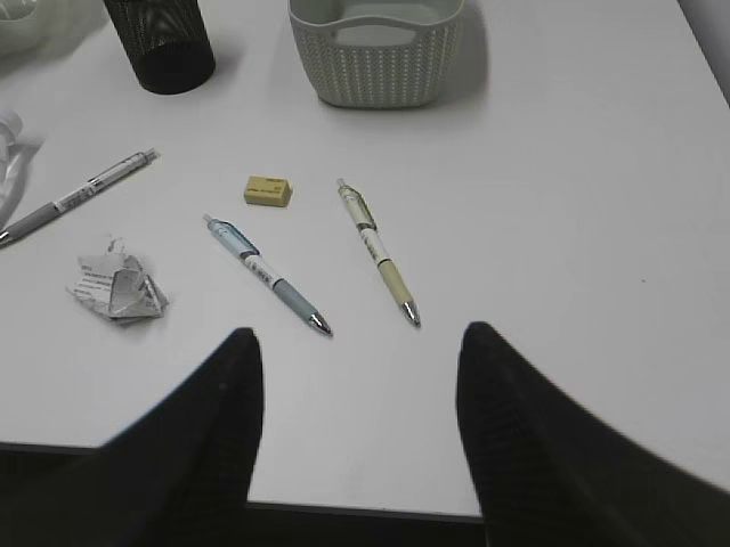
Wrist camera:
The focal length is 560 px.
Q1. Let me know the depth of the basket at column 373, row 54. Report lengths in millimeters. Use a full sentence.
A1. The basket at column 373, row 54 appears at a camera distance of 452 mm.

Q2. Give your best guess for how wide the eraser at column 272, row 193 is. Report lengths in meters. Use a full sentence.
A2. Measured across, the eraser at column 272, row 193 comes to 0.02 m.

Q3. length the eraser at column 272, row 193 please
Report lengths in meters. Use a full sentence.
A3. The true length of the eraser at column 272, row 193, not its pixel size, is 0.04 m.

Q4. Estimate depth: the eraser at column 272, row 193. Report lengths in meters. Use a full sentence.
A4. The eraser at column 272, row 193 sits 0.44 m from the camera.

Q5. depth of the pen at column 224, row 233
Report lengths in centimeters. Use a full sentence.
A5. The camera sees the pen at column 224, row 233 at a depth of 42 cm.

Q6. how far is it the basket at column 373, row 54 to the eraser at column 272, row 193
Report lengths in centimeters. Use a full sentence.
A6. The 3D distance between the basket at column 373, row 54 and the eraser at column 272, row 193 comes to 14 cm.

